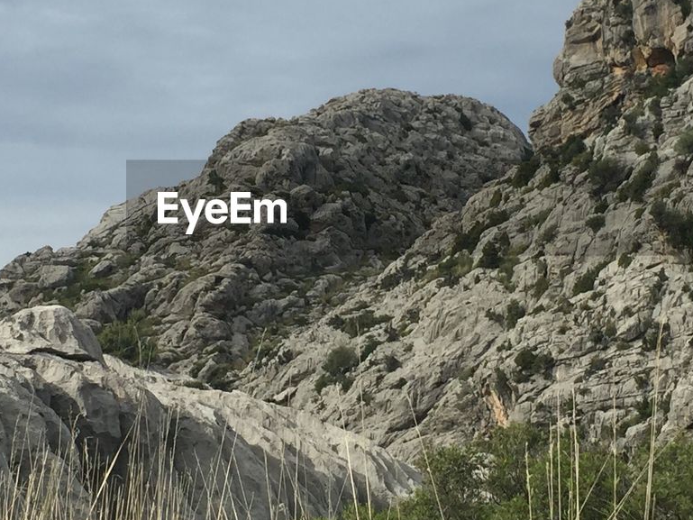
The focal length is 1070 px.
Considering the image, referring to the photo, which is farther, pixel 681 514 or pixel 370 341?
pixel 370 341

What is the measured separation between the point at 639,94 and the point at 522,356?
20.0 m

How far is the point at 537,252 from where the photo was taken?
48.5m

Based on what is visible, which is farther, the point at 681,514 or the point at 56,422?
the point at 56,422

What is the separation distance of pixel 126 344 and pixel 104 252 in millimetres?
21335

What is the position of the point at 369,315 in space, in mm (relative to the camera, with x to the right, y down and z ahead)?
(1103, 2759, 53210)

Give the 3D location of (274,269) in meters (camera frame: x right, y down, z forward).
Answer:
(-4.59, 0.62, 67.73)

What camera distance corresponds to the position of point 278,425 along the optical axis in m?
17.8

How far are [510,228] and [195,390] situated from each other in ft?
115

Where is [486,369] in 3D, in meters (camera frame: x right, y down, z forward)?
(5.53, 4.31, 42.90)

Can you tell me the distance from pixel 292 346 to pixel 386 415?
37.0 feet

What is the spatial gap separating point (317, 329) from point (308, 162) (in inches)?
932

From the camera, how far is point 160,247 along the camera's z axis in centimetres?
7386

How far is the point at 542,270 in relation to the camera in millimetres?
47163

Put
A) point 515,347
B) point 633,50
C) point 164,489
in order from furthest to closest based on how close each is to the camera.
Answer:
point 633,50 → point 515,347 → point 164,489

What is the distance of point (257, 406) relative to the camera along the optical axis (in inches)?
713

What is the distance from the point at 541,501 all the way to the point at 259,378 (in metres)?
44.6

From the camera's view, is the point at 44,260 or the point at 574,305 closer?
the point at 574,305

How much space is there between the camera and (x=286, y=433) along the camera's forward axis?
1746cm

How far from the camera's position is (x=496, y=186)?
5798cm

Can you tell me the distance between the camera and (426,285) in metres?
52.4

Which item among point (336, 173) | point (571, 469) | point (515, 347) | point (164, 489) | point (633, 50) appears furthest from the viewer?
point (336, 173)

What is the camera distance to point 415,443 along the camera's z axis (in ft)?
133
